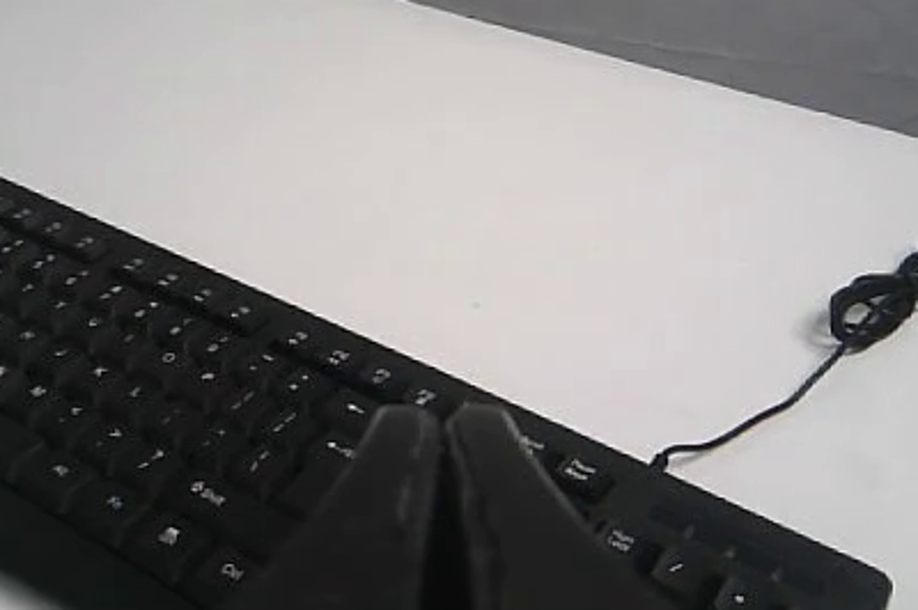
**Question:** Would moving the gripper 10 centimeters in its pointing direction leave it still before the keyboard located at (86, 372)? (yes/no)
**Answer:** Yes.

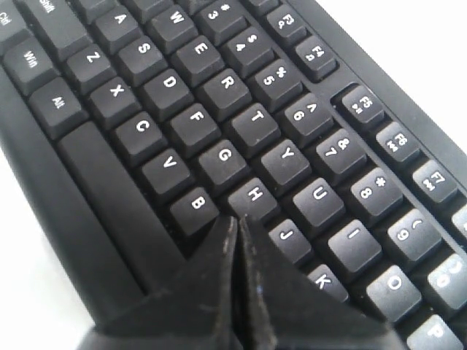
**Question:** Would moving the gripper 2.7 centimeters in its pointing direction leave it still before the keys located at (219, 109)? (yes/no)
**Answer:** Yes.

